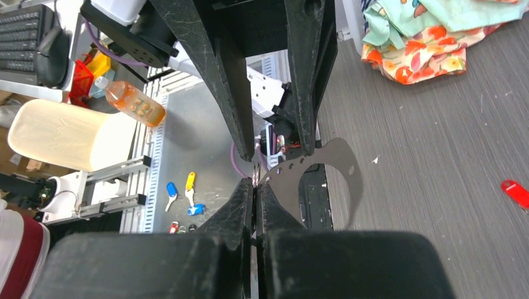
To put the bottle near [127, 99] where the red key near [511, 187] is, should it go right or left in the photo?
right
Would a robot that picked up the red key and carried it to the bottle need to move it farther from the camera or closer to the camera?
farther
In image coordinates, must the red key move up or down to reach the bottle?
up
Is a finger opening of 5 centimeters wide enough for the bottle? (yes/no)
No
